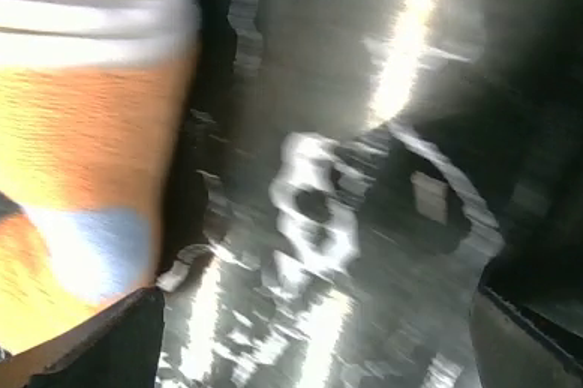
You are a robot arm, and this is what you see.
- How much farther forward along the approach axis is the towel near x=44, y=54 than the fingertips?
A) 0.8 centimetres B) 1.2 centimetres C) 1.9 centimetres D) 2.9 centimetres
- D)
